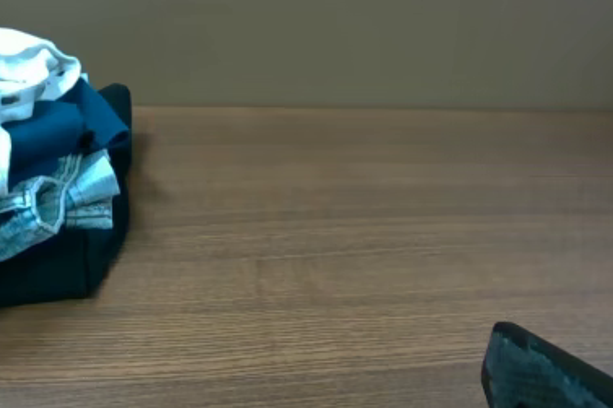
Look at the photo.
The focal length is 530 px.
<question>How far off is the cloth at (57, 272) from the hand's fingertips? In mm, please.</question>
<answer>265 mm</answer>
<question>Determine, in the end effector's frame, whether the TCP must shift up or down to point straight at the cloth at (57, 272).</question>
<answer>down</answer>
